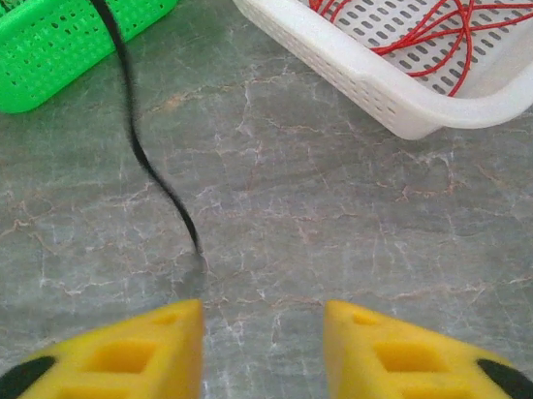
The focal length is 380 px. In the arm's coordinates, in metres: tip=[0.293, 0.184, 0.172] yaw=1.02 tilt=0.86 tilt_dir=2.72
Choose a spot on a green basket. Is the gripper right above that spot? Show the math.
Green basket: at (12, 63)
Spot straight below the gripper: (304, 327)
Error right in the picture ≈ -0.194 m
Error up in the picture ≈ 0.172 m
Picture right, in the arm's axes = (cos(yaw), sin(yaw)) = (cos(1.02), sin(1.02)) = (0.523, 0.852)
Picture up, in the arm's axes = (-sin(yaw), cos(yaw)) = (-0.852, 0.523)
Move = error right · picture right + error up · picture up = -0.194 · (0.523, 0.852) + 0.172 · (-0.852, 0.523) = (-0.248, -0.075) m
Target = tip + move = (0.293, 0.184) + (-0.248, -0.075) = (0.045, 0.109) m
Distance to move = √((-0.248)² + (-0.075)²) = 0.259 m
Lined up (within 0.02 m)? 0.259 ≥ 0.02, so no
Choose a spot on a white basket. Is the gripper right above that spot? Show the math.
White basket: at (507, 81)
Spot straight below the gripper: (304, 327)
Error right in the picture ≈ 0.108 m
Error up in the picture ≈ 0.109 m
Picture right, in the arm's axes = (cos(yaw), sin(yaw)) = (cos(1.02), sin(1.02)) = (0.523, 0.852)
Picture up, in the arm's axes = (-sin(yaw), cos(yaw)) = (-0.852, 0.523)
Move = error right · picture right + error up · picture up = 0.108 · (0.523, 0.852) + 0.109 · (-0.852, 0.523) = (-0.036, 0.149) m
Target = tip + move = (0.293, 0.184) + (-0.036, 0.149) = (0.257, 0.333) m
Distance to move = √((-0.036)² + 0.149²) = 0.153 m
Lined up (within 0.02 m)? 0.153 ≥ 0.02, so no
